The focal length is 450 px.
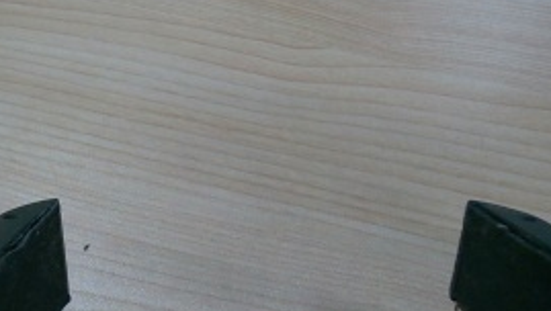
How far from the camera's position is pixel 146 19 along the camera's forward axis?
19.0 centimetres

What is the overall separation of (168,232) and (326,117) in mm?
71

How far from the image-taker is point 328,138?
162mm

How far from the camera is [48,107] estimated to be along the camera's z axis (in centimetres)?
15.8

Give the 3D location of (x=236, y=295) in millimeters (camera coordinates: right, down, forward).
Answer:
(-11, 41, 126)

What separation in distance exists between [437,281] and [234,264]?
0.060 metres

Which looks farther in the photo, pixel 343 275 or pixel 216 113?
pixel 216 113

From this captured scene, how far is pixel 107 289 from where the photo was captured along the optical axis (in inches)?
4.81

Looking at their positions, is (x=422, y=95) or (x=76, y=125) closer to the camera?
(x=76, y=125)

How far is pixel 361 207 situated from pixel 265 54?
0.075 m

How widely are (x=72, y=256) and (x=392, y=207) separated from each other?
4.00 inches

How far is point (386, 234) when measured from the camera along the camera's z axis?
0.142 meters

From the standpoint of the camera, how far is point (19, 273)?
0.224ft

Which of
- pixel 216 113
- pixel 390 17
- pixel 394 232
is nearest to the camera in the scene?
pixel 394 232

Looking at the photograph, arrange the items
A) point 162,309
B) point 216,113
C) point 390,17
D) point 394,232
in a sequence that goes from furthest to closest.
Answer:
point 390,17 → point 216,113 → point 394,232 → point 162,309

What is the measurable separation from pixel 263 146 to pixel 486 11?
12.4 centimetres

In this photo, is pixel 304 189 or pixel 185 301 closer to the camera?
pixel 185 301

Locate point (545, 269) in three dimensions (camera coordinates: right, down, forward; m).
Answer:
(0.041, 0.018, 0.073)

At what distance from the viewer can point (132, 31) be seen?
0.185 meters

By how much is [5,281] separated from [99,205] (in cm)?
7.5

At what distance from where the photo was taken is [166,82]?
0.170 m

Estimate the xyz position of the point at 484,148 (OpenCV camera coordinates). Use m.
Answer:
(0.072, -0.002, 0.166)

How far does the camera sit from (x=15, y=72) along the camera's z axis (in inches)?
6.55
